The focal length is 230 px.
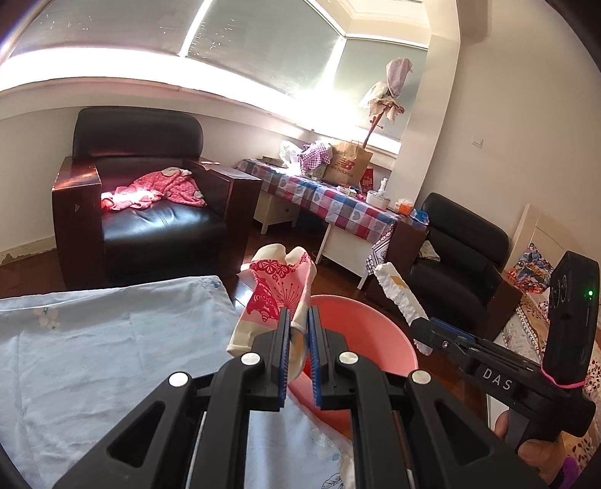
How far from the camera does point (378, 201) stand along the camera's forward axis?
4.992ft

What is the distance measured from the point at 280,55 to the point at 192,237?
1.672m

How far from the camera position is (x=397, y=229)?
1258mm

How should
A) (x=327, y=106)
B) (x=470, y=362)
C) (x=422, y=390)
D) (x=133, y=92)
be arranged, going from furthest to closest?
(x=327, y=106) > (x=133, y=92) > (x=470, y=362) > (x=422, y=390)

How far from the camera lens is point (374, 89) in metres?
1.574

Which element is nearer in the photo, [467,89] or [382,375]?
[382,375]

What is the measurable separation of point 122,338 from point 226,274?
3.172 feet

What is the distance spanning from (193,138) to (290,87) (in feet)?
3.610

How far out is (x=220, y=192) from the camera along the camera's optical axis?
0.998 metres

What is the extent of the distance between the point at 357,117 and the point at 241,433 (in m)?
2.374

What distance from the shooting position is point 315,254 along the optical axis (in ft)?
5.838

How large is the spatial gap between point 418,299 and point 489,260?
757 millimetres

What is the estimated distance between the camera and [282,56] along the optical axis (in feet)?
4.887

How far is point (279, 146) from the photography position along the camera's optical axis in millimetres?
2094

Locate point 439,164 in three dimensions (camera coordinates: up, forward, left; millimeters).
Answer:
(673, 1628, -1150)

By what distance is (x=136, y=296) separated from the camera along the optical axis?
0.285 meters

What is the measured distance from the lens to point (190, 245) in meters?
0.875

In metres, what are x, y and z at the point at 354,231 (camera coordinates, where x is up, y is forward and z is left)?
(0.083, 1.435, -0.337)

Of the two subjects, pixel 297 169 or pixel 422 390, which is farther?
pixel 297 169

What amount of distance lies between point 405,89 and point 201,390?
2362mm

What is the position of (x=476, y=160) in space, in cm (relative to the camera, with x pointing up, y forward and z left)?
(71.0, 143.5, -144.1)

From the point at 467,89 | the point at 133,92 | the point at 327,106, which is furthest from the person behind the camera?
the point at 327,106

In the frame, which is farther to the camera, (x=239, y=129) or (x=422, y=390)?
(x=239, y=129)
